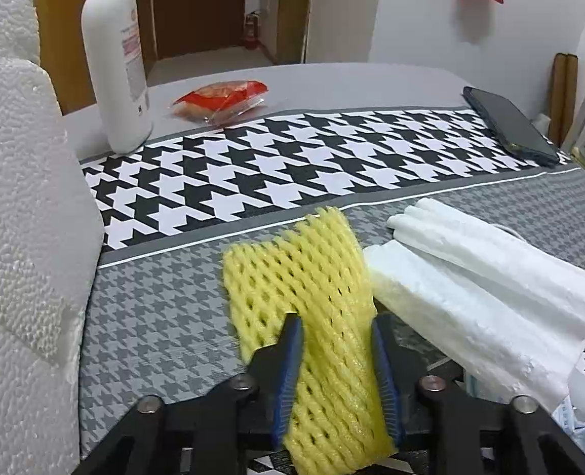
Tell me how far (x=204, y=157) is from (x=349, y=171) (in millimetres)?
110

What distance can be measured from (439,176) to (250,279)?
0.536ft

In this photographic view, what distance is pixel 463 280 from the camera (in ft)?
0.415

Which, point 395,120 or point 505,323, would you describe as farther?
point 395,120

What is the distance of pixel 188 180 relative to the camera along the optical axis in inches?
8.21

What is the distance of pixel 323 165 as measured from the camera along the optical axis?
218 mm

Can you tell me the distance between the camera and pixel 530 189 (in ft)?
0.695

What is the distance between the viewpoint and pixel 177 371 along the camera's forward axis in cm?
12.2

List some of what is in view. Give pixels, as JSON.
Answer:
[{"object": "yellow foam net", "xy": [314, 296]}]

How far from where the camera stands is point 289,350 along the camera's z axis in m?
0.096

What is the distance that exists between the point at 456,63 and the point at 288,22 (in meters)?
1.596

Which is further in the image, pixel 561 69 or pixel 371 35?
pixel 561 69

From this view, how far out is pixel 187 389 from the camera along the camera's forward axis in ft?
0.383

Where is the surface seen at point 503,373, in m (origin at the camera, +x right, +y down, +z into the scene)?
(0.074, 0.050, 0.086)

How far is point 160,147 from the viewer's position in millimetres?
241

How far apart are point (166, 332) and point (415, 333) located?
0.116m

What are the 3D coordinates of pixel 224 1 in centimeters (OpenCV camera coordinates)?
(-87.1, -261.3, 270.3)
